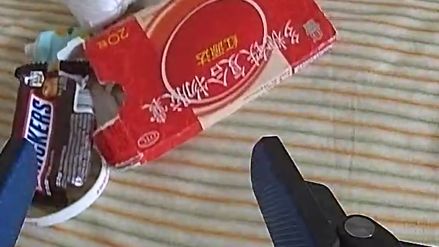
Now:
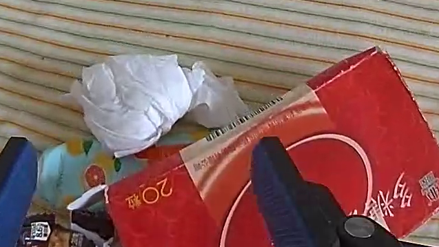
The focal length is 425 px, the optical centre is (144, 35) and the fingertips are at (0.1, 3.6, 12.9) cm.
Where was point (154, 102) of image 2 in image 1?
out of view
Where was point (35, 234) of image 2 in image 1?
[33, 82]
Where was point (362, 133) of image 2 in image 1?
out of view
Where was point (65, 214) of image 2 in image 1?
[55, 65]
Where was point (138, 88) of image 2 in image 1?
out of view
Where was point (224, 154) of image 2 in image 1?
[161, 10]
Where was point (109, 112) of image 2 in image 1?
out of view
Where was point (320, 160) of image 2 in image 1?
[227, 12]
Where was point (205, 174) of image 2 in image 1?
[149, 22]
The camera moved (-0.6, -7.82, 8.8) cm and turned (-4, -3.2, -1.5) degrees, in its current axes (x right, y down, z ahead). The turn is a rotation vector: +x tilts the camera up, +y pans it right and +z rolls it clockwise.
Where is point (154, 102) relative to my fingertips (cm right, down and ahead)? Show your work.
In image 1: out of view, so can't triangulate
Depth ≈ 17.6 cm
Right of the camera = (x - centre x) · depth / focal length = (154 - 144) · 17.6 / 425 = 0.4 cm
Down from the camera = (y - centre y) · depth / focal length = (102 - 35) · 17.6 / 425 = 2.8 cm
From the fingertips = (right, down, depth) - fingertips = (0.4, 2.8, 17.6) - (0.1, 3.6, 12.9) = (0.3, -0.8, 4.7) cm
Would closing now pinch that exact spot? no
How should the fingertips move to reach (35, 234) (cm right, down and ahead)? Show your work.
In image 1: (33, 82)
Lens distortion: too large to triangulate
Depth ≈ 16.6 cm
Right of the camera ≈ -4.7 cm
Down from the camera ≈ 8.7 cm
From the fingertips = (right, down, depth) - fingertips = (-4.7, 8.7, 16.6) - (0.1, 3.6, 12.9) = (-4.8, 5.1, 3.7) cm
Would closing now pinch that exact spot? no
